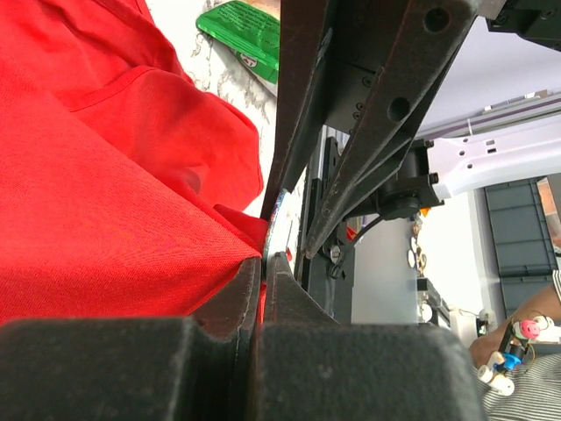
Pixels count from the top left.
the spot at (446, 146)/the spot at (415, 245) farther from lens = The spot at (415, 245).
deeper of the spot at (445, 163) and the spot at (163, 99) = The spot at (445, 163).
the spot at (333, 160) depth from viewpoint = 54.1 cm.
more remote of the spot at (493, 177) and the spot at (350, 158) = The spot at (493, 177).
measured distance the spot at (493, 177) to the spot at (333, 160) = 22.6 cm.
